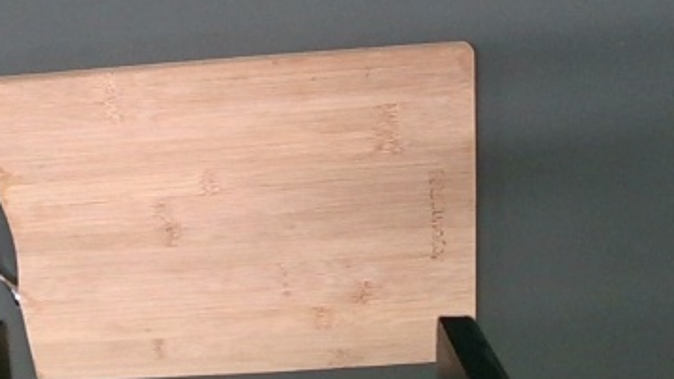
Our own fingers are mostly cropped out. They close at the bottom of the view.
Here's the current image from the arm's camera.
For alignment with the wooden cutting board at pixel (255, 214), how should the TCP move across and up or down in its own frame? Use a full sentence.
The alignment correction needed for the wooden cutting board at pixel (255, 214) in gripper coordinates is 0.002 meters to the left and 0.055 meters down.

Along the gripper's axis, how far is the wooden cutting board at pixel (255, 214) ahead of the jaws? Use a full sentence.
Ignoring sideways offset, the wooden cutting board at pixel (255, 214) is ahead of the fingertips along the gripper's axis by 0.341 meters.

